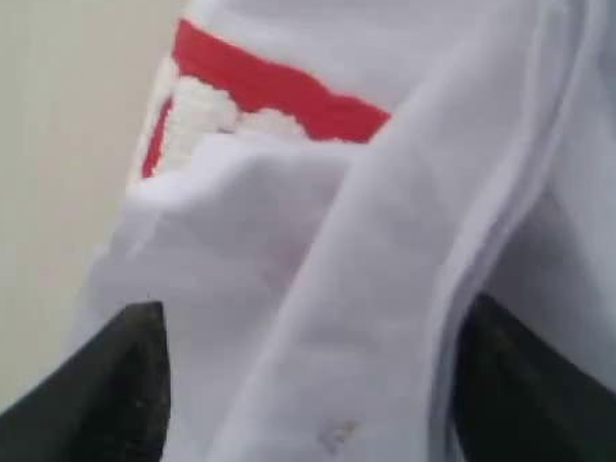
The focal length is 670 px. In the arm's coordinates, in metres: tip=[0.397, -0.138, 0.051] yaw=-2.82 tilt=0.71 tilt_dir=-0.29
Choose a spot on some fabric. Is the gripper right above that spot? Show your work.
Fabric: at (536, 21)
Where the gripper would land: (365, 329)
Gap right in the image ≈ 0.030 m
Gap up in the image ≈ 0.062 m
Image right, in the arm's axes = (cos(yaw), sin(yaw)) = (cos(-2.82), sin(-2.82)) = (-0.949, -0.316)
Image up, in the arm's axes = (-sin(yaw), cos(yaw)) = (0.316, -0.949)
Move = gap right × image right + gap up × image up = 0.030 × (-0.949, -0.316) + 0.062 × (0.316, -0.949) = (-0.009, -0.068) m
Goal = tip + move = (0.397, -0.138) + (-0.009, -0.068) = (0.388, -0.206) m
Length of the move = √((-0.009)² + (-0.068)²) = 0.069 m
Lined up (within 0.02 m)? 0.069 ≥ 0.02, so no
